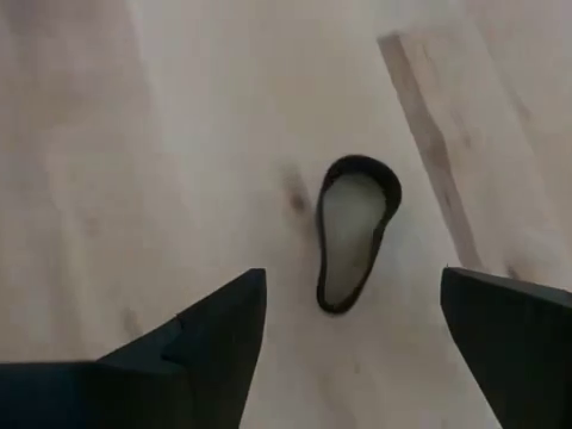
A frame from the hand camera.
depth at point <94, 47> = 154 mm
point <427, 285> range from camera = 139 mm
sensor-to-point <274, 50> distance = 153 mm
